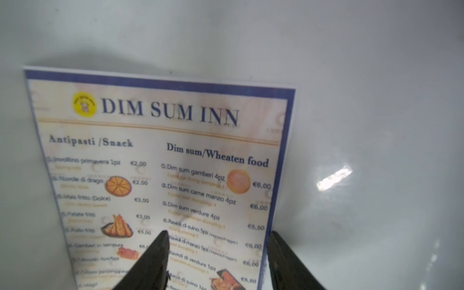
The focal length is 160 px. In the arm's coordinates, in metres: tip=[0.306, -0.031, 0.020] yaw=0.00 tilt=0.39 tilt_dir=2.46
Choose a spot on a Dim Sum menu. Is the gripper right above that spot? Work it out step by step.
Dim Sum menu: at (160, 155)
Where the gripper would land: (227, 231)
Error right in the image ≈ -0.040 m
Error up in the image ≈ 0.043 m
Image right, in the arm's axes = (cos(yaw), sin(yaw)) = (cos(0.00), sin(0.00)) = (1.000, 0.000)
Image up, in the arm's axes = (-sin(yaw), cos(yaw)) = (0.000, 1.000)
Move = error right × image right + error up × image up = -0.040 × (1.000, 0.000) + 0.043 × (0.000, 1.000) = (-0.040, 0.043) m
New position = tip + move = (0.306, -0.031) + (-0.040, 0.043) = (0.266, 0.012) m
Distance to move = √((-0.040)² + 0.043²) = 0.059 m
Lined up (within 0.02 m)? 0.059 ≥ 0.02, so no
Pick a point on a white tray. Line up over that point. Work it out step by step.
White tray: at (351, 75)
Where the gripper would land: (227, 231)
Error right in the image ≈ 0.052 m
Error up in the image ≈ 0.082 m
Image right, in the arm's axes = (cos(yaw), sin(yaw)) = (cos(0.00), sin(0.00)) = (1.000, 0.000)
Image up, in the arm's axes = (-sin(yaw), cos(yaw)) = (0.000, 1.000)
Move = error right × image right + error up × image up = 0.052 × (1.000, 0.000) + 0.082 × (0.000, 1.000) = (0.052, 0.082) m
New position = tip + move = (0.306, -0.031) + (0.052, 0.082) = (0.358, 0.051) m
Distance to move = √(0.052² + 0.082²) = 0.097 m
Lined up already (within 0.02 m)? 0.097 ≥ 0.02, so no
